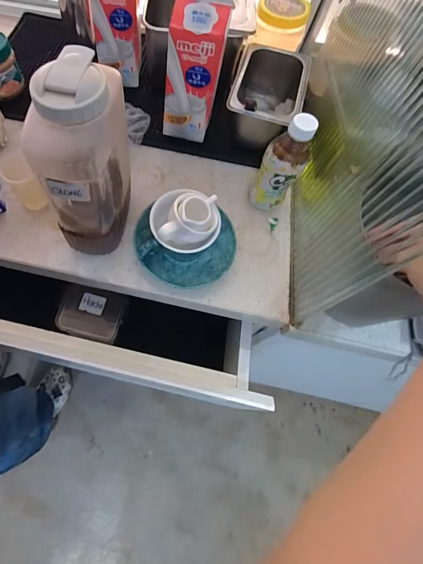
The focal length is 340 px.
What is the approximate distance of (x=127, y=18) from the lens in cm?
43.3

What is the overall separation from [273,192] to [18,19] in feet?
2.177

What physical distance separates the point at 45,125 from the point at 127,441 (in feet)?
3.376

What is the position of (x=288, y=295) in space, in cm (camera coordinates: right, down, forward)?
(9.9, 0.7, 51.0)

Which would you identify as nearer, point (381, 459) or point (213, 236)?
point (381, 459)

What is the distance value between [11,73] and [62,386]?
90.7cm

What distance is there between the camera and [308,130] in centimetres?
39.1

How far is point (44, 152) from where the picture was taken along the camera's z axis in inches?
10.25

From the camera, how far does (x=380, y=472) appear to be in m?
0.238

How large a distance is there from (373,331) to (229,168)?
12.06 inches

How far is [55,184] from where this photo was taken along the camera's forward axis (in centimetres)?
30.2

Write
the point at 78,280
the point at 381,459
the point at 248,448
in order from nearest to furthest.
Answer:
the point at 381,459 → the point at 78,280 → the point at 248,448

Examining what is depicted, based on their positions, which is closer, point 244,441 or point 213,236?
point 213,236

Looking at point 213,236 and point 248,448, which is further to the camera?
point 248,448

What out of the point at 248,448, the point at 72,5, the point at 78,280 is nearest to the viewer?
the point at 78,280

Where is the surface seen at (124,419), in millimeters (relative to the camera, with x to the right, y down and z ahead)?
(-282, 391, 1144)

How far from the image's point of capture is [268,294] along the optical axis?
0.507 meters

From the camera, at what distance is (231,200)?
1.770 feet

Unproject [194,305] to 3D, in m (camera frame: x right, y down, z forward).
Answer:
(-0.030, 0.023, 0.500)

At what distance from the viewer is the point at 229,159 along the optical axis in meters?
0.556

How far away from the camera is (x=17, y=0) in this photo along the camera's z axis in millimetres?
567

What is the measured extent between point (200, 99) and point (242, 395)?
0.421 m

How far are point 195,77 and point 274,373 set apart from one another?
91.4 cm
